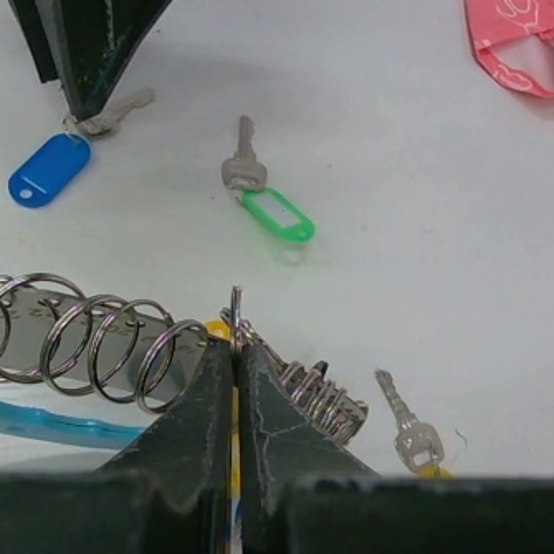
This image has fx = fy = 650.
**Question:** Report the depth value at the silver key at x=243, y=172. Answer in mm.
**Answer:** 350 mm

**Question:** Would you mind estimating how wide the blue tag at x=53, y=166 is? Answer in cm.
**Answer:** 2.2 cm

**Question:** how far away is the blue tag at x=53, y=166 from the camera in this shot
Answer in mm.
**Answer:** 310 mm

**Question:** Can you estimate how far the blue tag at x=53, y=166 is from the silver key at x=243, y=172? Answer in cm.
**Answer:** 10.0 cm

